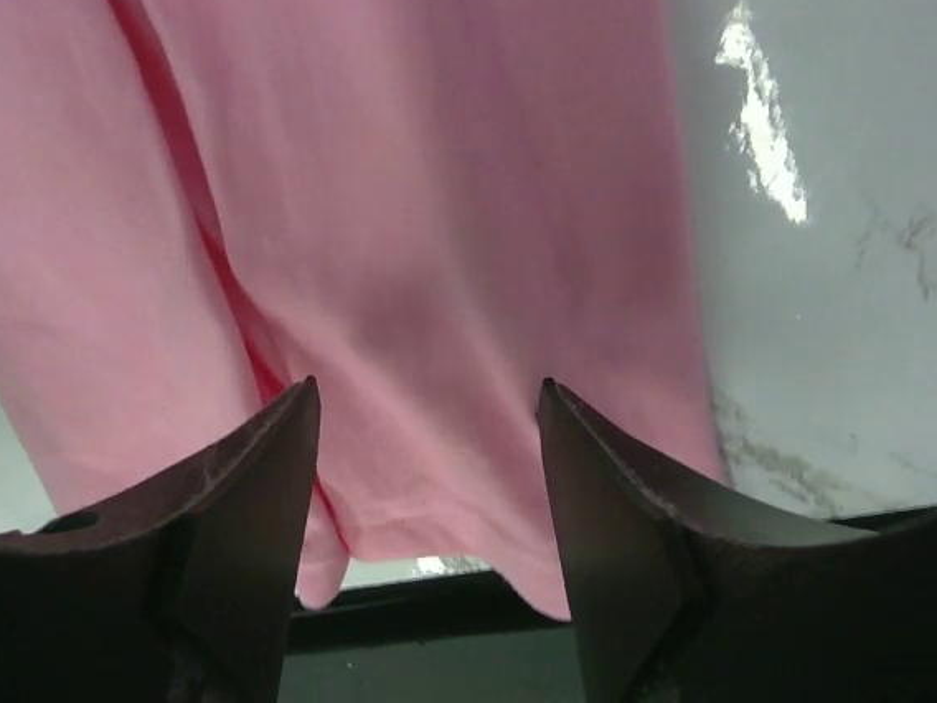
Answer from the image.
To be level with the soft light pink cotton t-shirt near column 352, row 149, the gripper must still advance 4.8 centimeters.
To reach the soft light pink cotton t-shirt near column 352, row 149, the hand has to go left.
